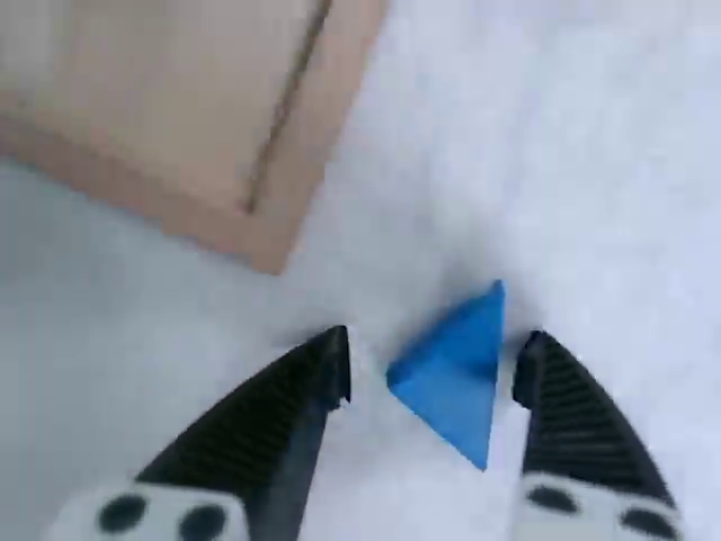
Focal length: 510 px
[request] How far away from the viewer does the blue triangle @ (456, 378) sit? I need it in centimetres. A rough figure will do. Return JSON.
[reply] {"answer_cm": 11}
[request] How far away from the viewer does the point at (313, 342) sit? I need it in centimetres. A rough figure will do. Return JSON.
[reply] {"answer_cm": 11}
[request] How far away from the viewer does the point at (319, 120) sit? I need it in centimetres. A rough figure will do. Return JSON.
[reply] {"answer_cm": 10}
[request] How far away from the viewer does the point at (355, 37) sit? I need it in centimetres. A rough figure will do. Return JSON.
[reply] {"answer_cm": 9}
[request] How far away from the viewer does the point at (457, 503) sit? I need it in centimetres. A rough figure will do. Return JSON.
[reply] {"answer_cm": 13}
